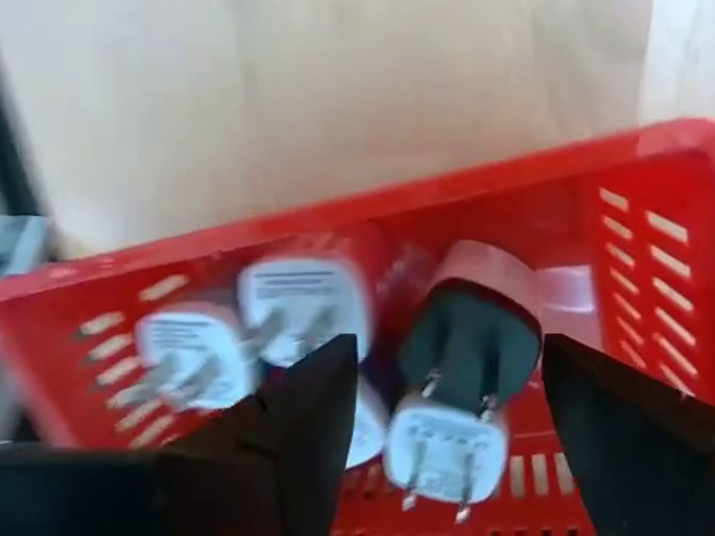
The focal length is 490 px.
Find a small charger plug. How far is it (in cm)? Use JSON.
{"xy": [446, 451], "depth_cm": 11.9}
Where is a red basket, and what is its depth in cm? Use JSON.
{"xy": [627, 203], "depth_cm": 9.9}
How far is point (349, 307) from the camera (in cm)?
11.0
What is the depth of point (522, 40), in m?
0.114
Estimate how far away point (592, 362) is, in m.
0.088
